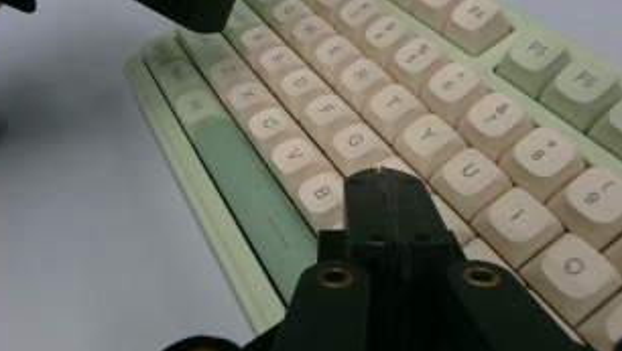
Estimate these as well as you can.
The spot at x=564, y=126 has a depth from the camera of 128 millimetres.
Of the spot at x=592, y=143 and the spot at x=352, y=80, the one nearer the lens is the spot at x=592, y=143.
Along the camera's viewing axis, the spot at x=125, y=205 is 194 millimetres out.
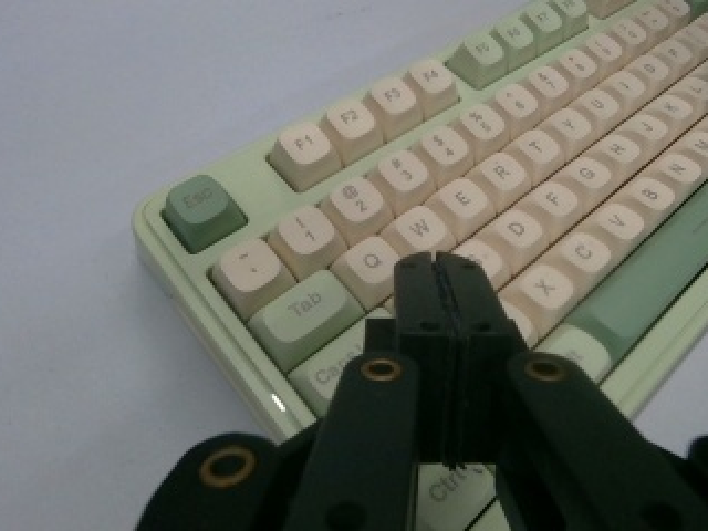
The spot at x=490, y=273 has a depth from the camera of 137 millimetres.
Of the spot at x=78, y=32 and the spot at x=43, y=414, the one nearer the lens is the spot at x=43, y=414.
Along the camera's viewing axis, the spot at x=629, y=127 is 173 millimetres out.
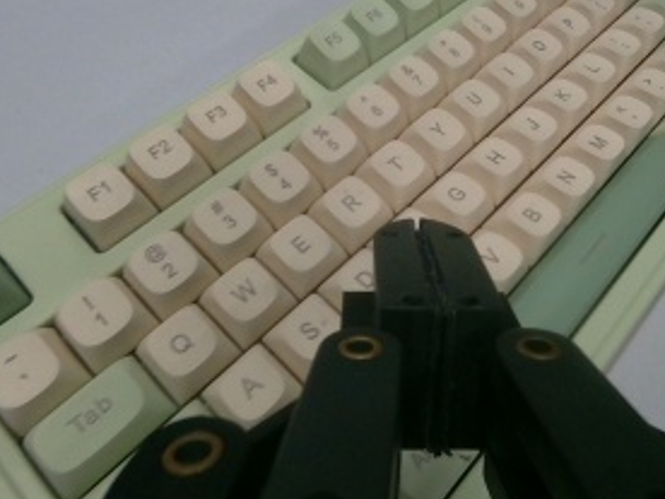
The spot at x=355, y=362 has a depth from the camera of 67 millimetres.
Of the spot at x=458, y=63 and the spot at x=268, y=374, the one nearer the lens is the spot at x=268, y=374.
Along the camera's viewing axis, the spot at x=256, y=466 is 62 millimetres out.
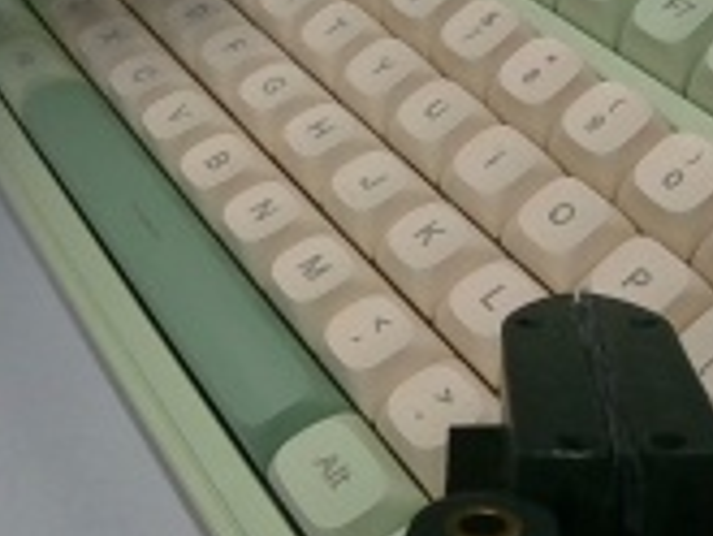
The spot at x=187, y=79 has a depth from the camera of 215 millimetres.
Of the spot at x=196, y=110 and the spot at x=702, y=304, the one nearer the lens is the spot at x=702, y=304.
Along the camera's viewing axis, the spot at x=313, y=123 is 191 millimetres out.
